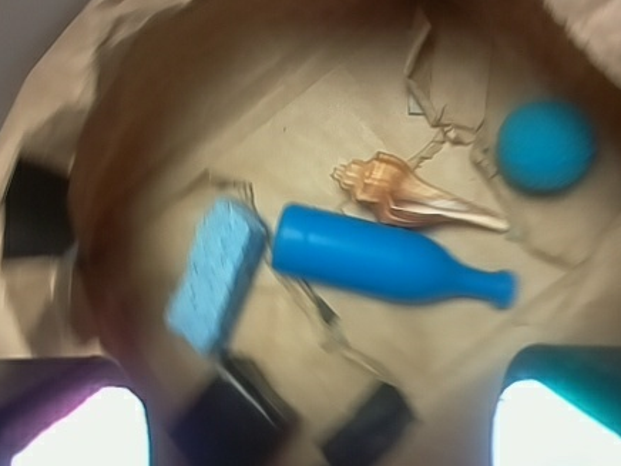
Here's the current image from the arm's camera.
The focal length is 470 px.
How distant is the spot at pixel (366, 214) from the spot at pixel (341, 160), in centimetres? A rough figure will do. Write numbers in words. Three centimetres
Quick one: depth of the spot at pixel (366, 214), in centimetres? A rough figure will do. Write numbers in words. Twenty-three centimetres
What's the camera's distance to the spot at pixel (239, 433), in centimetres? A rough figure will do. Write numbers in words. Twenty-one centimetres
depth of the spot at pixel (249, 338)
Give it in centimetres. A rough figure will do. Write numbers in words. Twenty-three centimetres
